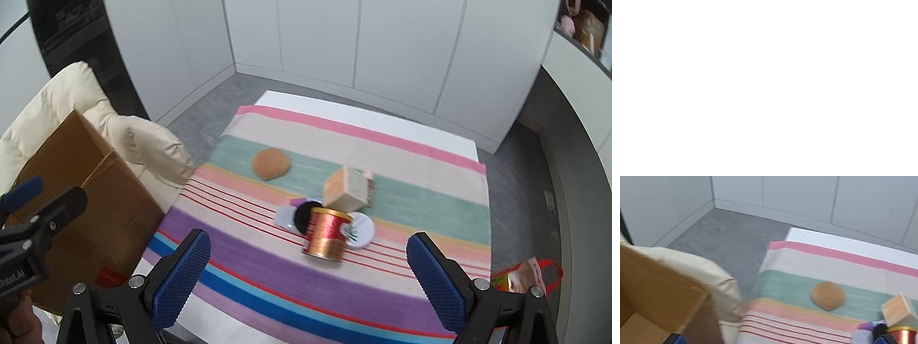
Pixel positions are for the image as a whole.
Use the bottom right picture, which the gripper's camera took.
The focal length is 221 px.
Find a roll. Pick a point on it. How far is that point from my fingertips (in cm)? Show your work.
Where the fingertips would meet: pixel (779, 330), depth: about 13.1 cm
Roll: pixel (827, 295), depth: about 42.7 cm
Forward = object depth - fingertip depth = 42.7 - 13.1 = 29.6 cm
Right of the fingertips: about 9.4 cm
Down from the fingertips: about 1.0 cm
Straight-line distance = sqrt(forward^2 + right^2 + down^2) = sqrt(29.6^2 + 9.4^2 + 1.0^2) = 31.1 cm
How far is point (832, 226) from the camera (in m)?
1.340
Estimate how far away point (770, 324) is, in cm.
39.0
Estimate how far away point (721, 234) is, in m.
1.381
